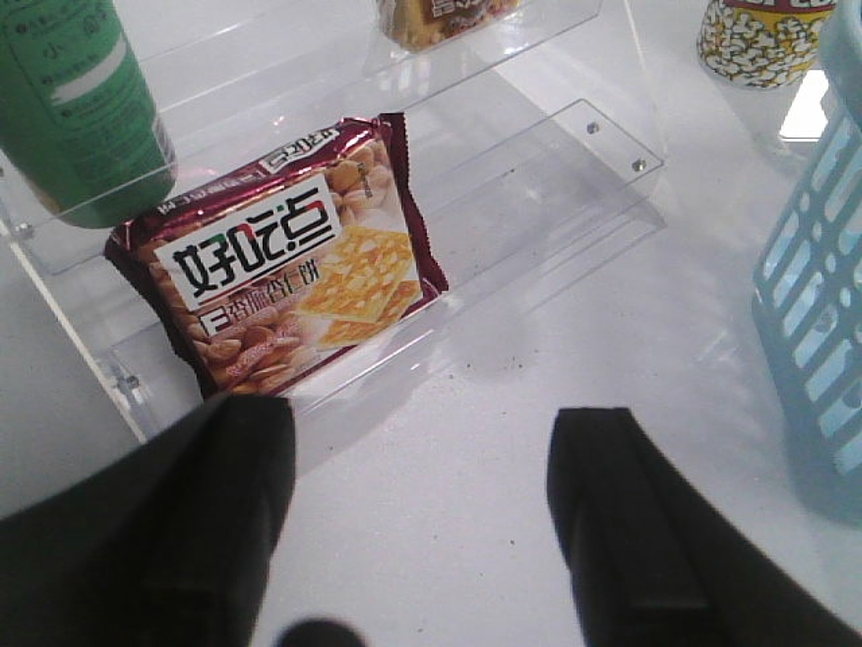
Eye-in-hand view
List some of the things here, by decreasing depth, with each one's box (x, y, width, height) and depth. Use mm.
- patterned can: [698, 0, 138, 89]; 492 mm
- clear acrylic shelf: [0, 0, 663, 438]; 467 mm
- blue plastic basket: [754, 0, 108, 479]; 337 mm
- red snack packet: [105, 113, 342, 283]; 308 mm
- green can: [0, 0, 175, 228]; 264 mm

